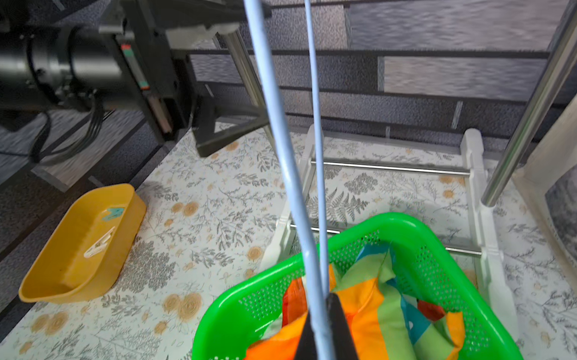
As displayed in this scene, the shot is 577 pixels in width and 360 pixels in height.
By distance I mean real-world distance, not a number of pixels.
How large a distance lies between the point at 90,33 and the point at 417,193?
538mm

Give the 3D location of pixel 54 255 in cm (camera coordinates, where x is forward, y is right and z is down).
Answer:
(64.0, -50.5, 15.1)

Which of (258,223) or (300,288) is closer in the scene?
(300,288)

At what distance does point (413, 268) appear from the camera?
42.1 centimetres

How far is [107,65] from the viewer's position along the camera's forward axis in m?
0.19

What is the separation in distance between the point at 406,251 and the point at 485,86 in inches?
13.55

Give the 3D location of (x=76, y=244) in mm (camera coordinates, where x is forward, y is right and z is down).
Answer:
(682, -495, 140)

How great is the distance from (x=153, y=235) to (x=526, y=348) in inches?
28.79

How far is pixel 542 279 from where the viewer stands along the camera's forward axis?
0.36 metres

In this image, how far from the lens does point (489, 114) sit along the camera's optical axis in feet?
1.58

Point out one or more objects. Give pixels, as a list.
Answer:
- bare hanger (272, 92)

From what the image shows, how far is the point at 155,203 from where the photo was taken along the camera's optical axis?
0.71 metres

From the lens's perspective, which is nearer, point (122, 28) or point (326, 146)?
point (122, 28)

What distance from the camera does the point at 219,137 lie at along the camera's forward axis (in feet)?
0.82

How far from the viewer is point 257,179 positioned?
2.178 ft

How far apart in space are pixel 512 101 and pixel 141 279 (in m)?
0.83

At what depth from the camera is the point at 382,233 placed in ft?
1.35

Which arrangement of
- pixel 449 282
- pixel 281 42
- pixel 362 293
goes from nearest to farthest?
pixel 362 293, pixel 449 282, pixel 281 42
